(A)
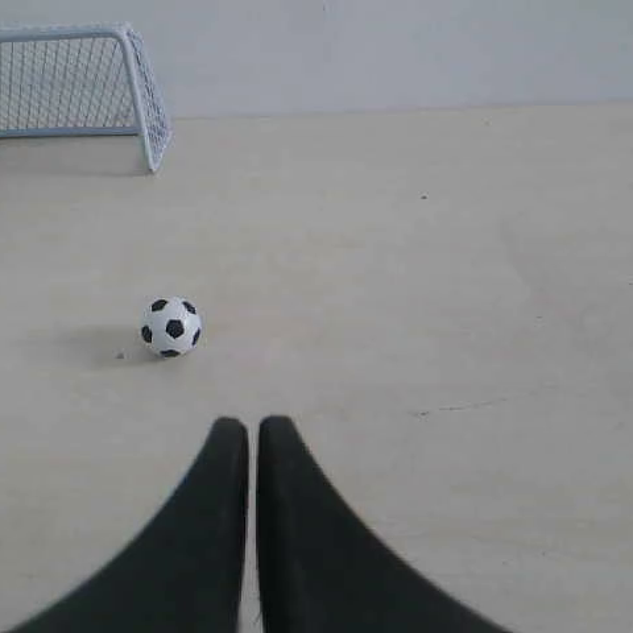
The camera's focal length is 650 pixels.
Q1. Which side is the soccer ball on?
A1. Left.

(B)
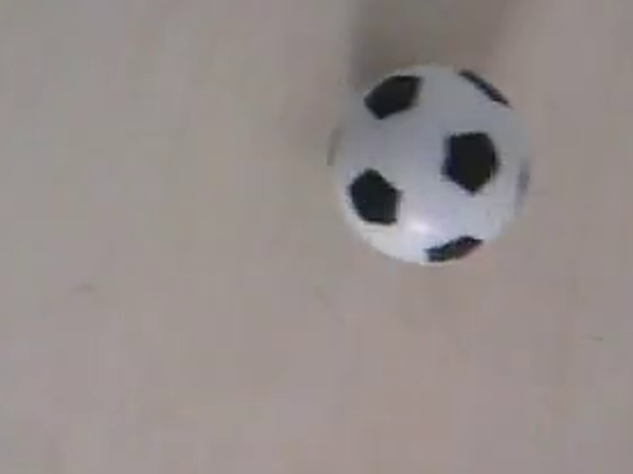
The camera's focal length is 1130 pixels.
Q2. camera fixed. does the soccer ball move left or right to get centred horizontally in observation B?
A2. Left.

